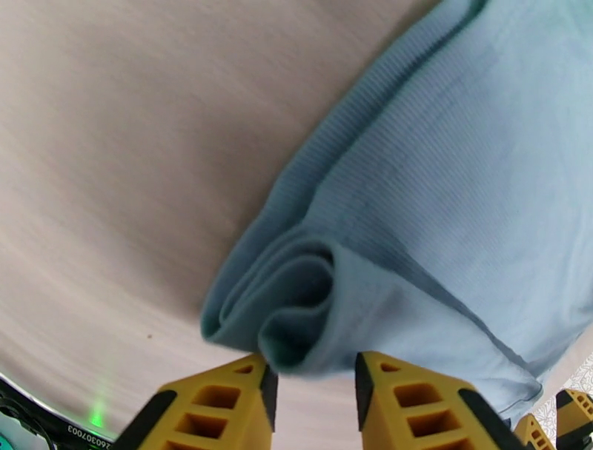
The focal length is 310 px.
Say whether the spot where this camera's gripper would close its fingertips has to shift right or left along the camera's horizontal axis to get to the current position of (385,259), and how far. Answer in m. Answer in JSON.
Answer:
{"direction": "right", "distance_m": 0.024}

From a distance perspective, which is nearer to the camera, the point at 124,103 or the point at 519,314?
the point at 124,103

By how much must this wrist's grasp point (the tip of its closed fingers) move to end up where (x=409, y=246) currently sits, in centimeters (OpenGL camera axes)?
(3.2, 3.9, -0.9)

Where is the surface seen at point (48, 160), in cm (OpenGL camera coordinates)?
(-7.5, 1.8, -6.5)

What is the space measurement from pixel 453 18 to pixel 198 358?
152 millimetres

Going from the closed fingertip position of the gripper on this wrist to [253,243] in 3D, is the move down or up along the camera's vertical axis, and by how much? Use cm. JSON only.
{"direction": "up", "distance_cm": 4.2}

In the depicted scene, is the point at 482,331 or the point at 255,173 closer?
the point at 255,173

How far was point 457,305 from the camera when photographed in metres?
0.121

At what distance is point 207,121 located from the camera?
0.074m

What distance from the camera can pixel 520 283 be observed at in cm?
13.5

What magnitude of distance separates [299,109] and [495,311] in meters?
0.142

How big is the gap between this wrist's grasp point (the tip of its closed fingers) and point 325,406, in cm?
7.5

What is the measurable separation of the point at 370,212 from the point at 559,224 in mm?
123

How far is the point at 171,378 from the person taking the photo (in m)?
0.112

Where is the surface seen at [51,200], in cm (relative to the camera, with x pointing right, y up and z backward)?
(-7.8, 0.6, -7.0)

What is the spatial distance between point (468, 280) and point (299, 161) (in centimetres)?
8.8

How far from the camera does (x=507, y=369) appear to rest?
18.1cm

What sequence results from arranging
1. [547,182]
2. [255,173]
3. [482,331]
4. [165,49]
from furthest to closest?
1. [482,331]
2. [547,182]
3. [255,173]
4. [165,49]

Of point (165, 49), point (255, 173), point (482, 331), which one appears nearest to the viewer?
point (165, 49)

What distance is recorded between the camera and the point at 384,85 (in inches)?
3.10

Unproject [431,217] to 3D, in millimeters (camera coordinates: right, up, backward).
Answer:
(42, 1, -97)

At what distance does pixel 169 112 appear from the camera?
70 mm

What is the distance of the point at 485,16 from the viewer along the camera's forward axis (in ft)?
0.239

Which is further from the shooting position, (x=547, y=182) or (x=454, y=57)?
(x=547, y=182)

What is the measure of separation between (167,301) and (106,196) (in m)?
0.041

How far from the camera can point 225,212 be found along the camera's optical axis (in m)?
0.086
